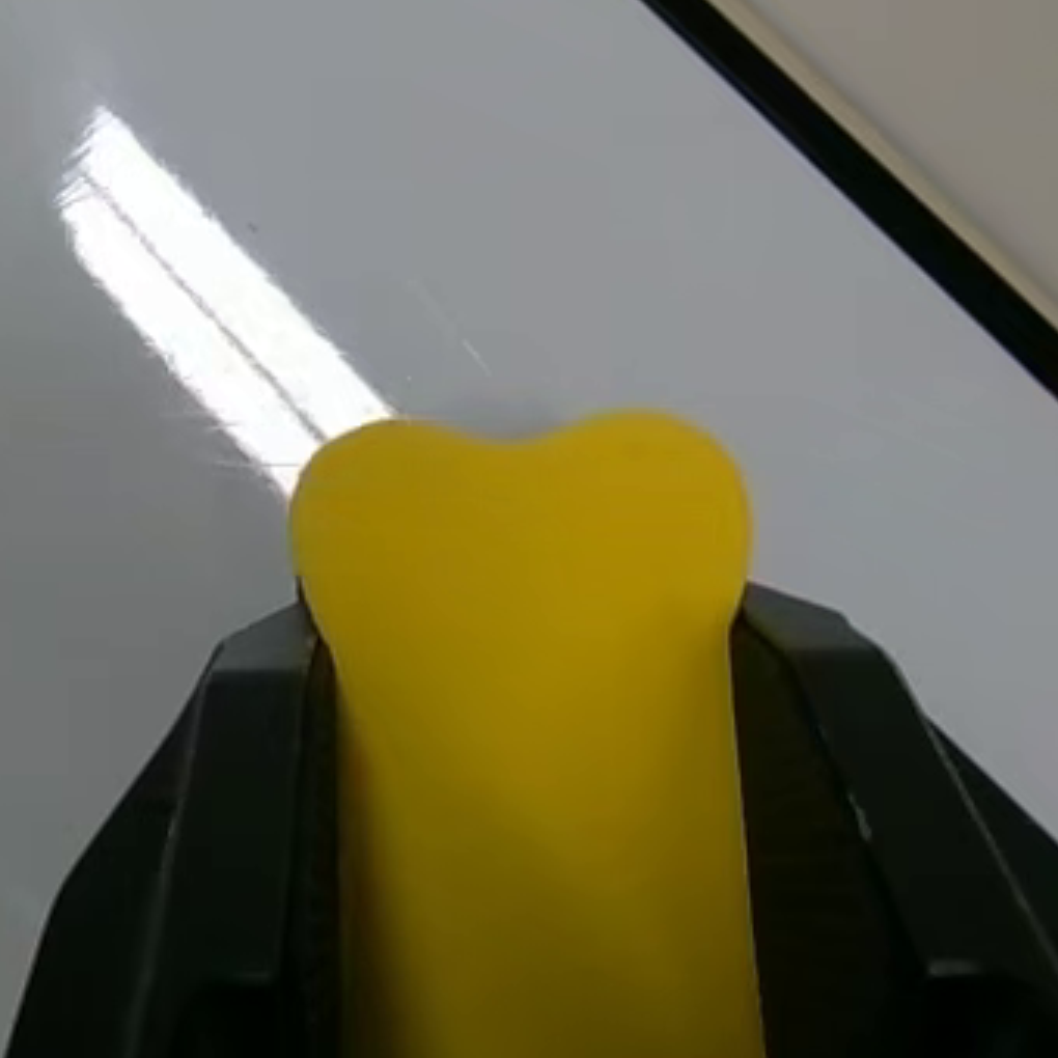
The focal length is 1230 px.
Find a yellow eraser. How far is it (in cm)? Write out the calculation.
Pixel: (521, 714)
Edges: (355, 860), (742, 825)
Size in the image = sqrt((742 - 355)^2 + (860 - 825)^2) = 389 px
Real size: about 2.6 cm
Distance = focal length * real size / size in the image = 1230 * 2.6 / 389 = 8.2 cm
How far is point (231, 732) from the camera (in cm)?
7.5
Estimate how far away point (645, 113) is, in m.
0.13
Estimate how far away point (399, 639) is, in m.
0.09
